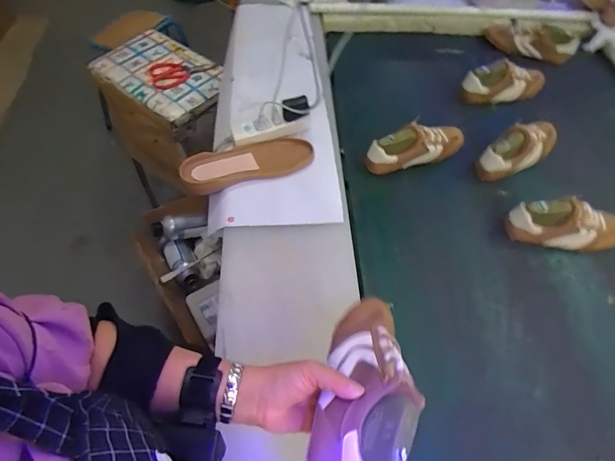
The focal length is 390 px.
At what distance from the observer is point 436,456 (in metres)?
0.58

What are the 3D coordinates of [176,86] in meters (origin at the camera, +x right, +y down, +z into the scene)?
(-0.368, -0.405, 1.103)

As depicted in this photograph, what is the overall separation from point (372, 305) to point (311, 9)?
1.00 metres

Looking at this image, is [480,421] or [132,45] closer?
[480,421]

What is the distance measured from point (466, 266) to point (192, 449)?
2.043ft

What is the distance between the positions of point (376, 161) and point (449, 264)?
0.895 feet

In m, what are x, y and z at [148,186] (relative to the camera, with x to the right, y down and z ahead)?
(-0.774, -0.217, 1.913)

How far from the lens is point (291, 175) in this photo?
2.684ft

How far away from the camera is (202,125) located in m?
1.15

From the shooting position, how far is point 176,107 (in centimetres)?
107.0

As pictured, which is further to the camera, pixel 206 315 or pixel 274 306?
pixel 206 315

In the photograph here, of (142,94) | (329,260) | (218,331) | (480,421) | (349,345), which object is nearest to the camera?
(349,345)

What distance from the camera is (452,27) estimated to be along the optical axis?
3.899ft

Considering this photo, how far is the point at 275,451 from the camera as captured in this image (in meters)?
0.57

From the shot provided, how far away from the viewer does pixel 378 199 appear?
2.845 ft

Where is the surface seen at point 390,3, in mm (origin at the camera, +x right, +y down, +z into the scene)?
(250, -688, 1189)

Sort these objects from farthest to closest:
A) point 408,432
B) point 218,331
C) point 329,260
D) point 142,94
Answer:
point 142,94 > point 329,260 > point 218,331 > point 408,432

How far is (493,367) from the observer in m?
0.66

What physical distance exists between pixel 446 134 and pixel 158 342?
767 mm

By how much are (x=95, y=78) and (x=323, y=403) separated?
119.7cm

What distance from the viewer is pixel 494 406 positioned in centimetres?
62.2

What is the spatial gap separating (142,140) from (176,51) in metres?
0.30
